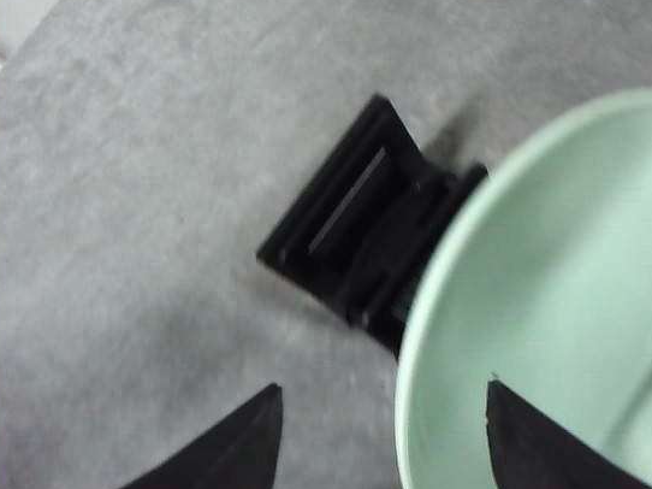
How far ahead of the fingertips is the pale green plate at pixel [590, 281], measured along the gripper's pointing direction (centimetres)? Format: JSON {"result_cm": 11.3}
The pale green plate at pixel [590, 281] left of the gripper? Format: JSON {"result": false}
